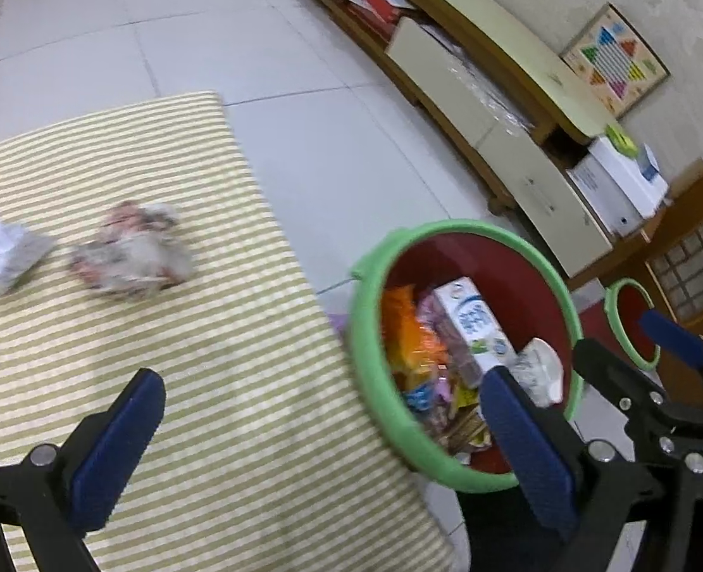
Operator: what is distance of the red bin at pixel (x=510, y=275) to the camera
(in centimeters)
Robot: 39.8 cm
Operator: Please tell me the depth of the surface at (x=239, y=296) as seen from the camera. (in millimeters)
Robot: 279 mm
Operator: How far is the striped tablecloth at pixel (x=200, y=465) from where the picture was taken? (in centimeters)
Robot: 22.0 cm
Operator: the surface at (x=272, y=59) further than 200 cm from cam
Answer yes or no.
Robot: no
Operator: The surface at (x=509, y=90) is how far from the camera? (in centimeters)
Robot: 92.6 cm
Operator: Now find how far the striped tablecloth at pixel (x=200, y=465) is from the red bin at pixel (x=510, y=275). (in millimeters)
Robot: 346 mm
